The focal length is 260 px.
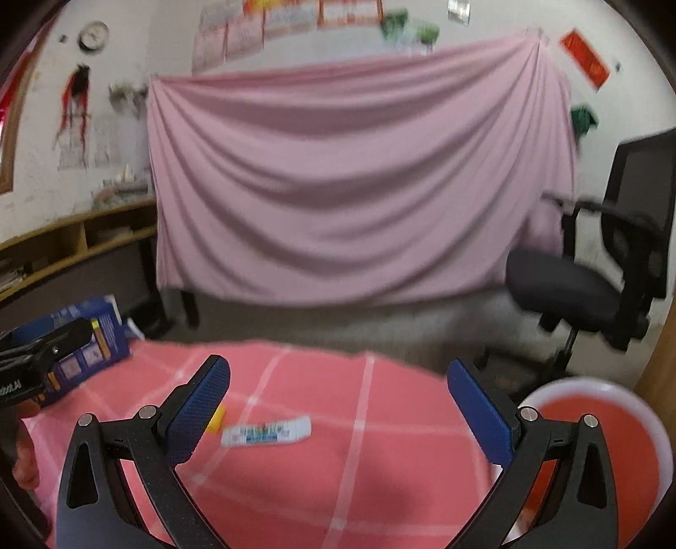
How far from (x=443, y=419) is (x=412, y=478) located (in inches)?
2.86

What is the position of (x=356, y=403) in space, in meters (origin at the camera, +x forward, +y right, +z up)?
(0.220, 0.019, -0.112)

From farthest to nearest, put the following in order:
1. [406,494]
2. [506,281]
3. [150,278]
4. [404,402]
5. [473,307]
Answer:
[150,278], [473,307], [506,281], [404,402], [406,494]

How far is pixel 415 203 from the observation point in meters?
0.84

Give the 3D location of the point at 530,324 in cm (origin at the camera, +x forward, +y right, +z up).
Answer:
(96.0, 90.9, -19.9)

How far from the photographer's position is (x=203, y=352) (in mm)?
286

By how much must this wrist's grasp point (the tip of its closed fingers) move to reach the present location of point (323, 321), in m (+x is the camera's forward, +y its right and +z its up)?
(1.003, -0.056, -0.137)

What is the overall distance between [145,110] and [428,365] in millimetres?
1911

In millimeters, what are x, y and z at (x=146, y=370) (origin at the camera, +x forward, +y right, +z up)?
(237, -226, -106)

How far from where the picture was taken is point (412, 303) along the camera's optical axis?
1034 millimetres

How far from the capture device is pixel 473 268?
873 millimetres

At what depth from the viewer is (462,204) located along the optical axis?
807 millimetres

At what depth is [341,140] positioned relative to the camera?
0.82 metres

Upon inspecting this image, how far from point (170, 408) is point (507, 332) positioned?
1.27 meters

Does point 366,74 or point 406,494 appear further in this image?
point 366,74

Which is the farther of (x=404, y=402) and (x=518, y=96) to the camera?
(x=518, y=96)

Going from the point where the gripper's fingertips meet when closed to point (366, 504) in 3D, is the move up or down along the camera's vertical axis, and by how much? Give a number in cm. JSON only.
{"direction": "down", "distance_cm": 10.7}

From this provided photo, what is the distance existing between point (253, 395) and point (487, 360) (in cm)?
97.0

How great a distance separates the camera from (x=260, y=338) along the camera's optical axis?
122.6 centimetres

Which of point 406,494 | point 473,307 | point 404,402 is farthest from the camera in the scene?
point 473,307

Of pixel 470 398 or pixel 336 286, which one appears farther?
pixel 336 286

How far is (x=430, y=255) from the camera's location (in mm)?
870

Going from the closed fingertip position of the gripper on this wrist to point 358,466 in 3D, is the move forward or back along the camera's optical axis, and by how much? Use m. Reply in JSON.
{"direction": "forward", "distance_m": 0.026}

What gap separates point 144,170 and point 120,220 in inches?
13.94

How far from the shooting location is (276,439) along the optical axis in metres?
0.18

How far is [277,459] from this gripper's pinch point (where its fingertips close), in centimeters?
11.3

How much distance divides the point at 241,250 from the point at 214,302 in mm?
385
